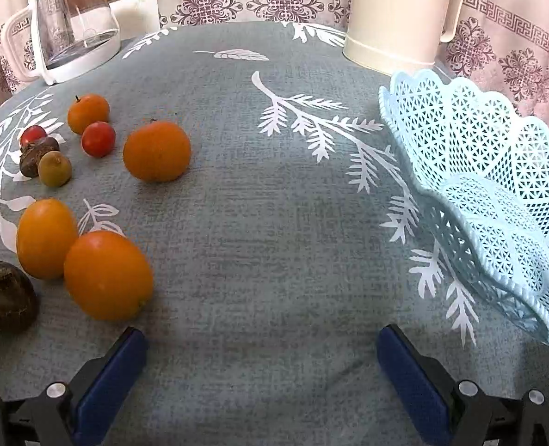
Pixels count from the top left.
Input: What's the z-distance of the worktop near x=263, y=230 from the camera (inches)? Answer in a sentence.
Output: From where the picture was taken, the worktop near x=263, y=230 is about 5.5in away.
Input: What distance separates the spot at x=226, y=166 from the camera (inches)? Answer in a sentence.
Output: Judging by eye, the spot at x=226, y=166 is 6.7in from the camera.
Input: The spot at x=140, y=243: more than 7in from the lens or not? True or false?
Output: False
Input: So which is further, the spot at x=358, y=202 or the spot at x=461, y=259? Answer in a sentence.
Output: Measured from the camera, the farther of the spot at x=358, y=202 and the spot at x=461, y=259 is the spot at x=358, y=202.
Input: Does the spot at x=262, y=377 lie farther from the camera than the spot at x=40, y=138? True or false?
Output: False
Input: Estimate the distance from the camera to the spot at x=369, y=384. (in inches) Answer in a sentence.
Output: Along the camera's viewing axis, the spot at x=369, y=384 is 3.7in out.
